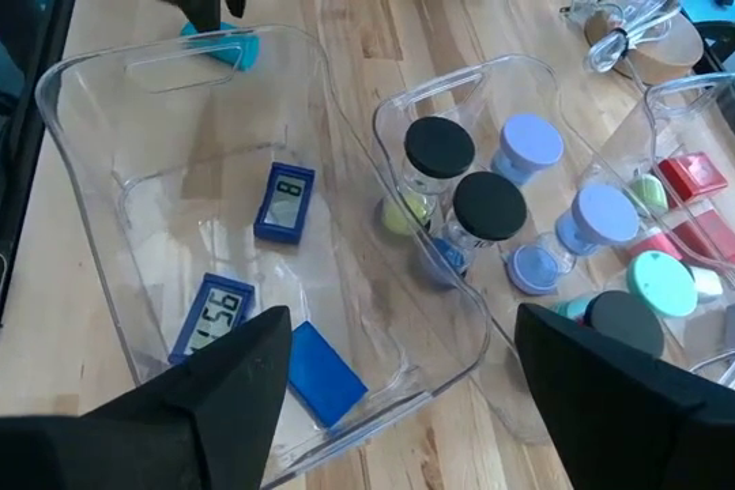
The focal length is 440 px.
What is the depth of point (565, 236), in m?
0.30
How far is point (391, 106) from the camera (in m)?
0.29
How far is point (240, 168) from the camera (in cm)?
36.4
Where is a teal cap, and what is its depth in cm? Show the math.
Location: (659, 281)
Edges: (635, 260), (693, 308)
Span in pixels = √((693 − 635)² + (308 − 260)²) = 75 px
Physical span ≈ 4.4 cm
Distance from the camera = focal length × physical span / span in pixels = 440 × 4.4 / 75 = 25.8 cm
